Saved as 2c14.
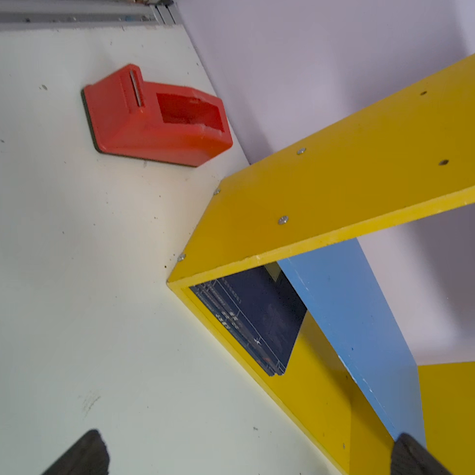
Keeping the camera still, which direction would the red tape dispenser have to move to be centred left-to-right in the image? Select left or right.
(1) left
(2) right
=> 2
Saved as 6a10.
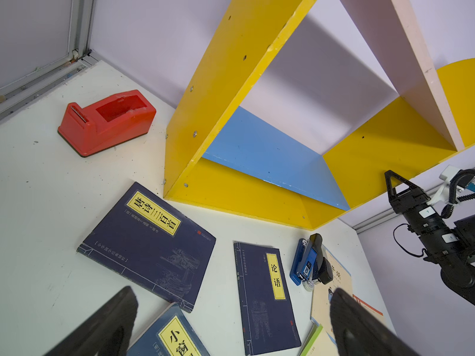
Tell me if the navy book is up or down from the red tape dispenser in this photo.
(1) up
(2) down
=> 2
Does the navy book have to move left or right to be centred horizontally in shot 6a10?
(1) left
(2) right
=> 2
